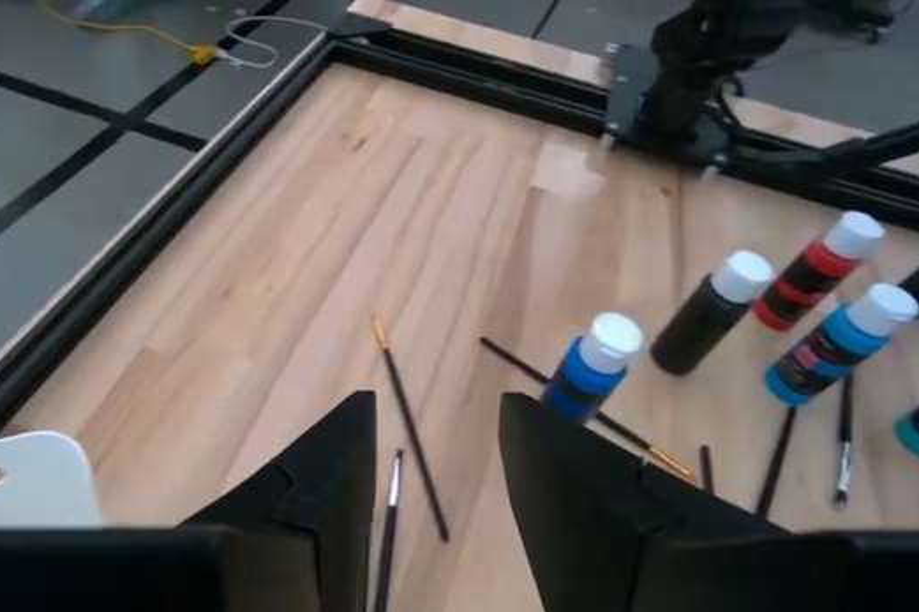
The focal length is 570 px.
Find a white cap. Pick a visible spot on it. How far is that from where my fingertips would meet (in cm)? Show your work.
Where the fingertips would meet: at (442, 422), depth ≈ 11.0 cm
White cap: at (743, 276), depth ≈ 34.4 cm
Forward = object depth - fingertip depth = 34.4 - 11.0 = 23.4 cm
Right of the fingertips ≈ 20.5 cm
Down from the fingertips ≈ -4.7 cm
Total distance = √(forward² + right² + down²) = √(23.4² + 20.5² + (-4.7)²) = 31.5 cm
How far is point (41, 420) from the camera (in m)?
0.337
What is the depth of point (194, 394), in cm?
36.1
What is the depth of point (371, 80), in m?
0.619
